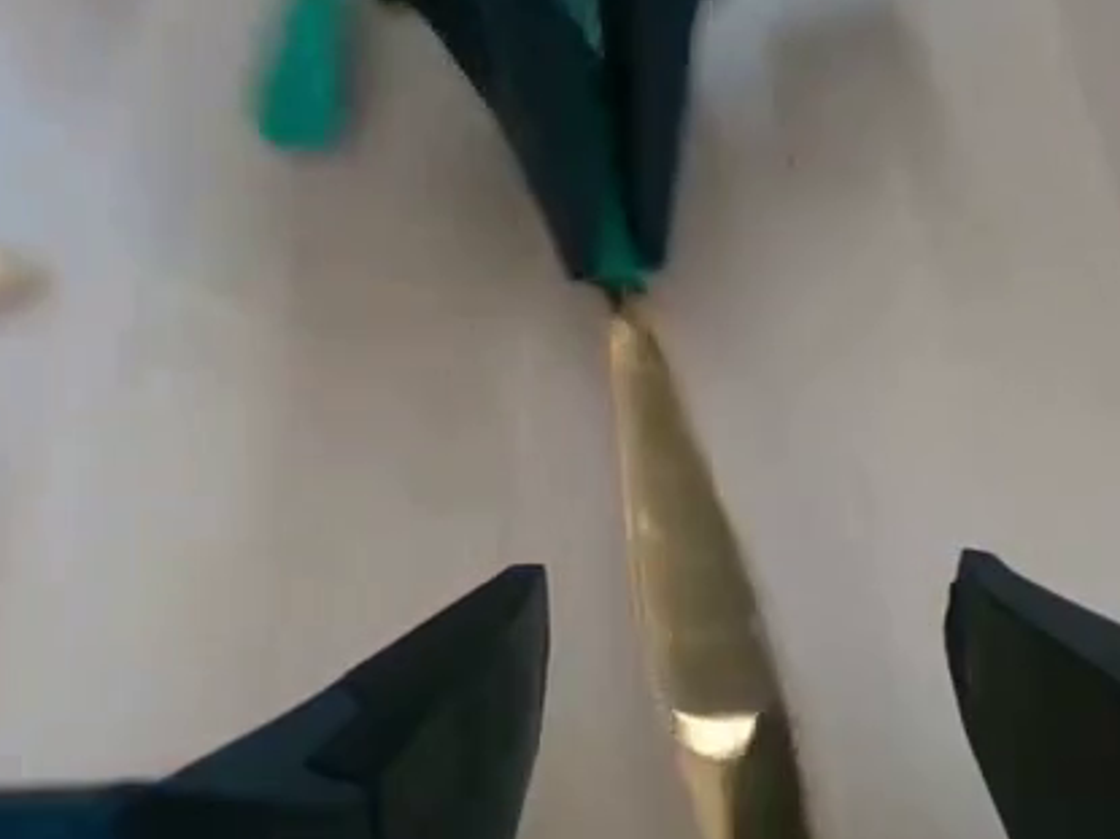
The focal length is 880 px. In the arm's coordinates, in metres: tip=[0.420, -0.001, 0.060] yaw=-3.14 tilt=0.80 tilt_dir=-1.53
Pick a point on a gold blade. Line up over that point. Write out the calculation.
Gold blade: pixel (697, 608)
Going straight down, the gripper lands at: (741, 696)
Offset right in the image ≈ -0.008 m
Offset up in the image ≈ 0.016 m
Image right, in the arm's axes = (cos(yaw), sin(yaw)) = (cos(-3.14), sin(-3.14)) = (-1.000, -0.002)
Image up, in the arm's axes = (-sin(yaw), cos(yaw)) = (0.002, -1.000)
Move = offset right · image right + offset up · image up = -0.008 · (-1.000, -0.002) + 0.016 · (0.002, -1.000) = (0.008, -0.016) m
New position = tip + move = (0.420, -0.001) + (0.008, -0.016) = (0.428, -0.017) m
Length of the move = √(0.008² + (-0.016)²) = 0.018 m
Lined up before the move (within 0.02 m)? 0.018 < 0.02, so yes
